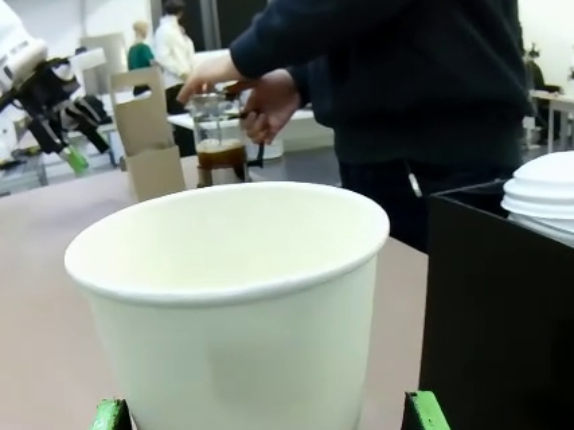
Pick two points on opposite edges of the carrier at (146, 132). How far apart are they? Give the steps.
True size ≈ 9.0 cm
Edges: (121, 139), (171, 127)
Size in pixels = √((171 − 121)² + (139 − 127)²) = 51 px
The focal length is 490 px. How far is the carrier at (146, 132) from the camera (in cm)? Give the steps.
Depth = focal length × true size / size in pixels = 490 × 9.0 / 51 = 86.5 cm
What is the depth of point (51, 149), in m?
0.665
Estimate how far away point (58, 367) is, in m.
0.376
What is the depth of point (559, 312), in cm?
15.9
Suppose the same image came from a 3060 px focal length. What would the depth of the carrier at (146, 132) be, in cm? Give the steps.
Depth = focal length × true size / size in pixels = 3060 × 9.0 / 51 = 540.0 cm
